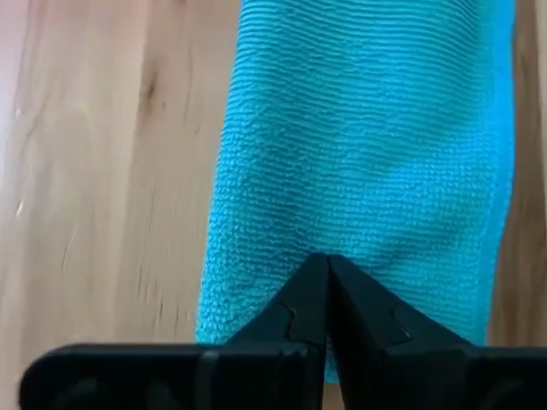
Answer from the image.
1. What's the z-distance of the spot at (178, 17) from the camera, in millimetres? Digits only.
129
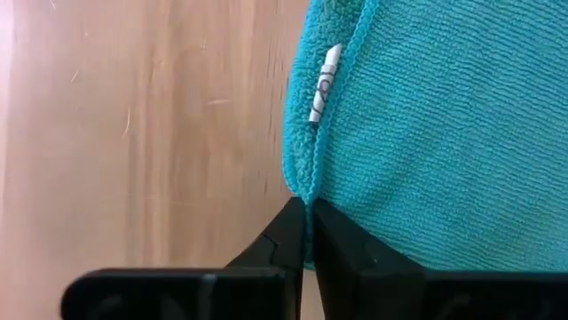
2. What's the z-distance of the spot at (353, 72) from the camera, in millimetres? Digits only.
99
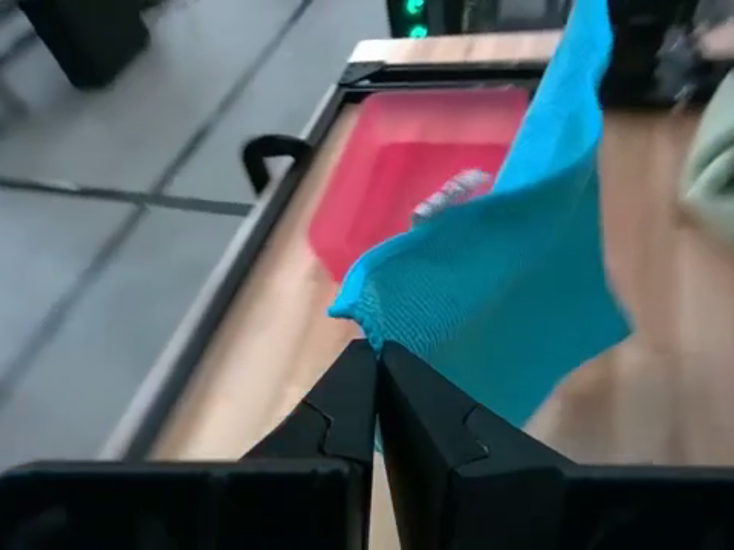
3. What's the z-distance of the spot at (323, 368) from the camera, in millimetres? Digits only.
452
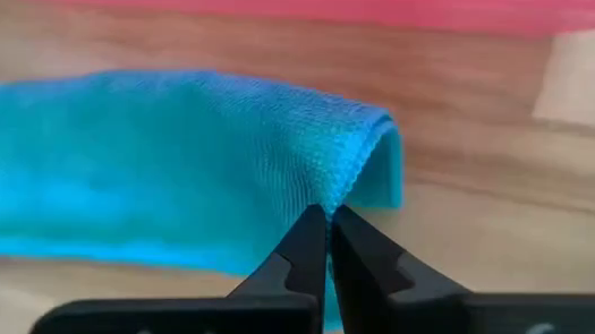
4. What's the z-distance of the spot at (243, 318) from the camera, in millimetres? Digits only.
35
